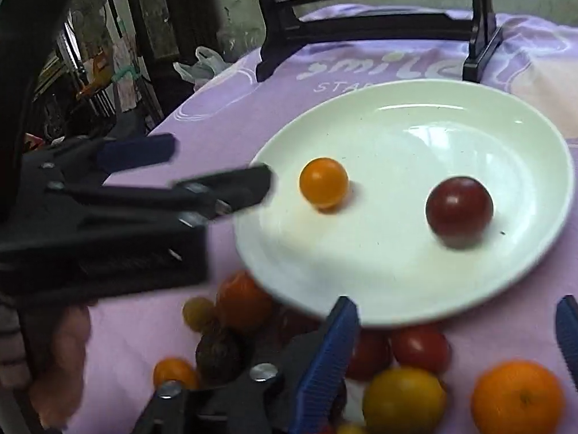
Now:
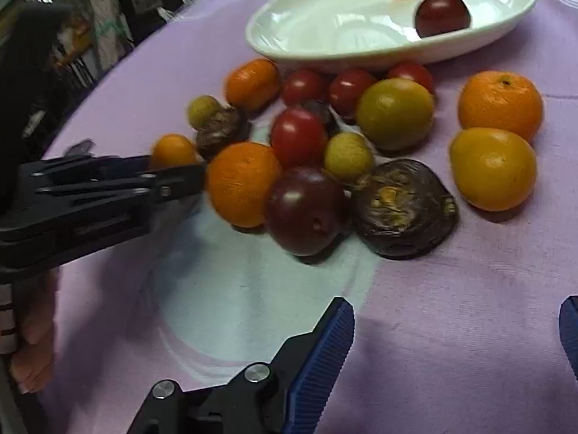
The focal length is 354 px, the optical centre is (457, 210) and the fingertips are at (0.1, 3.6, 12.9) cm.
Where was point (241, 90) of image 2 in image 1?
[238, 316]
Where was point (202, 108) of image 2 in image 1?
[198, 312]
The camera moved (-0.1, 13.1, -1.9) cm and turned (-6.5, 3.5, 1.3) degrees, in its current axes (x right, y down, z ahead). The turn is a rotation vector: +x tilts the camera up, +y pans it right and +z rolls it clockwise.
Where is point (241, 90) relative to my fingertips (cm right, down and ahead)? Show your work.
Match in image 1: (238, 316)
Lens distortion: too large to triangulate
Estimated depth ~ 19.6 cm
Right of the camera ~ -14.6 cm
Down from the camera ~ -8.1 cm
Offset = (right, down, depth) - fingertips = (-14.6, -8.1, 19.6) - (0.1, 3.6, 12.9) = (-14.7, -11.7, 6.7) cm
Between the fingers? no
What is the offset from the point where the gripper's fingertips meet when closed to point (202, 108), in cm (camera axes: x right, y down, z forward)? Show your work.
Match in image 1: (198, 312)
Lens distortion: too large to triangulate
Estimated depth ~ 19.9 cm
Right of the camera ~ -18.5 cm
Down from the camera ~ -7.4 cm
Offset = (right, down, depth) - fingertips = (-18.5, -7.4, 19.9) - (0.1, 3.6, 12.9) = (-18.6, -11.0, 7.0) cm
Between the fingers? no
